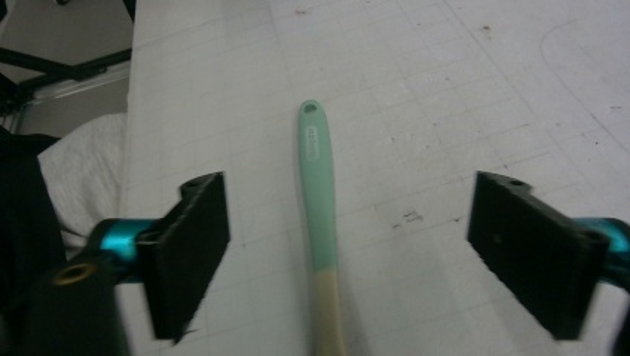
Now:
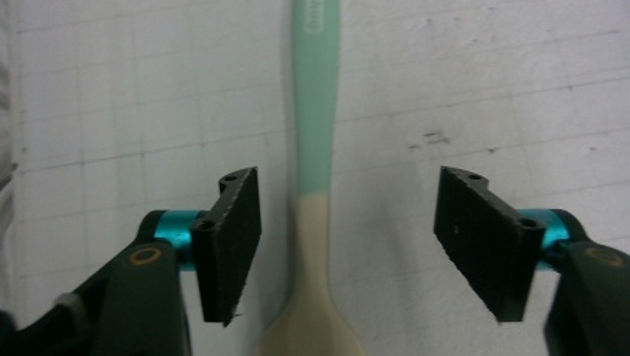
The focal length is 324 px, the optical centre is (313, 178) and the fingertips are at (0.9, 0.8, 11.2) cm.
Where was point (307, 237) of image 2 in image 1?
[323, 303]
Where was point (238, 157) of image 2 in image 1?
[269, 250]
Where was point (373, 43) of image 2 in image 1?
[356, 160]
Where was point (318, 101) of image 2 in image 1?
[323, 204]
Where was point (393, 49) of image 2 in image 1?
[370, 161]
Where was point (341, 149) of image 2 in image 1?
[342, 235]
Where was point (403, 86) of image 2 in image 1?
[382, 184]
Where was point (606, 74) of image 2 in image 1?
[530, 153]
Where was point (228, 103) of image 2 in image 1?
[259, 214]
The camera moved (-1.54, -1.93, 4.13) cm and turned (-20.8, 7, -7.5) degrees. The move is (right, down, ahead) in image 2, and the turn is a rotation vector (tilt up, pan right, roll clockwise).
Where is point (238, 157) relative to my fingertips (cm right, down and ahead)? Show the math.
In image 1: (269, 250)
Lens distortion: small
With the camera's turn undone = (269, 250) rotated by (20.8, -7, 7.5) degrees = (227, 122)
Parallax in y = 122 − 157 = -35 px
Pixels from centre = 122 − 178 = -56 px
Depth = (focal length × move down − pixels from centre × move ahead) / parallax = (324 × (-1.93) − (-56) × 4.13) / (-35) = (-625.32 − (-231.28)) / (-35) = -394.04 / (-35) = 11.3 cm
Right of the camera = (x − centre x) × depth / focal length = (238 − 313) × 11.3 / 324 = -2.6 cm
Down from the camera = (y − centre y) × depth / focal length = (157 − 178) × 11.3 / 324 = -0.7 cm
From the fingertips = (right, down, depth) − fingertips = (-2.6, -0.7, 11.3) − (0.9, 0.8, 11.2) = (-3.5, -1.5, 0.1) cm
Is that point where the fingertips would close? maybe
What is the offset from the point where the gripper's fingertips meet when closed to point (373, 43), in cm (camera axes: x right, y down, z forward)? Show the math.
In image 1: (356, 160)
Lens distortion: small
With the camera's turn undone = (356, 160) rotated by (20.8, -7, 7.5) degrees = (328, 39)
Parallax in x = 328 − 373 = -45 px
Pixels from centre = 328 − 313 = 15 px
Depth = (focal length × move right − pixels from centre × move ahead) / parallax = (324 × (-1.54) − 15 × 4.13) / (-45) = (-498.96 − 61.95) / (-45) = -560.91 / (-45) = 12.5 cm
Right of the camera = (x − centre x) × depth / focal length = (373 − 313) × 12.5 / 324 = 2.3 cm
Down from the camera = (y − centre y) × depth / focal length = (43 − 178) × 12.5 / 324 = -5.2 cm
From the fingertips = (right, down, depth) − fingertips = (2.3, -5.2, 12.5) − (0.9, 0.8, 11.2) = (1.4, -6.0, 1.3) cm
Is that point where the fingertips would close? no
